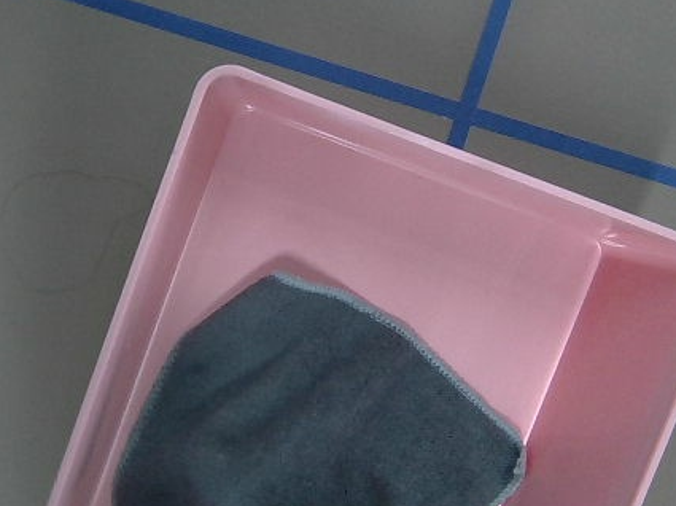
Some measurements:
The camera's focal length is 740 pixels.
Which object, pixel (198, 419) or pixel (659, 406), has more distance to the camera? pixel (198, 419)
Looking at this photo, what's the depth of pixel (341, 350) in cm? 41.1
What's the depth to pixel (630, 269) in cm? 39.6
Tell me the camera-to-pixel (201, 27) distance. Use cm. 38.8
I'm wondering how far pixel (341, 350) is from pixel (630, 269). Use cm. 15.9
